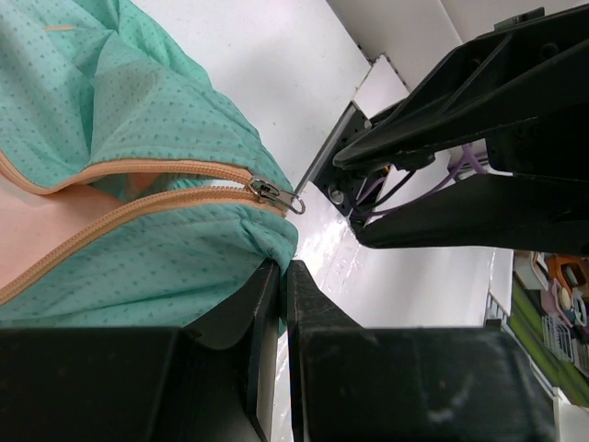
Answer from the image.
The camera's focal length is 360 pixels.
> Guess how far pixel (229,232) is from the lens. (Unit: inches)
approx. 5.1 inches
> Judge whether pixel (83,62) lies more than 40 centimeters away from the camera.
no
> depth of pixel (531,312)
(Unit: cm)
approx. 229.4 centimeters
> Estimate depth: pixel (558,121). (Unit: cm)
approx. 13.3 centimeters
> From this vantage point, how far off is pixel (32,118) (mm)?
approx. 249 millimeters
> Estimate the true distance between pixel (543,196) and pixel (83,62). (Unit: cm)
approx. 31.4 centimeters
